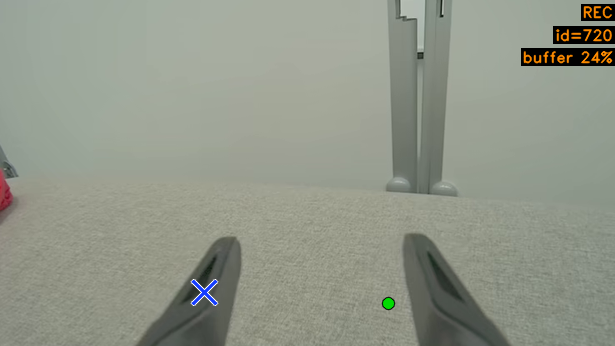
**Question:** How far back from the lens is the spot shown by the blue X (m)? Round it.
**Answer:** Close to 0.09 m.

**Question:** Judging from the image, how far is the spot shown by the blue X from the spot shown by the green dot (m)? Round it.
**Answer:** It's about 0.14 m.

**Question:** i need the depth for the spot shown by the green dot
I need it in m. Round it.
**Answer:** The spot shown by the green dot sits about 0.21 m away.

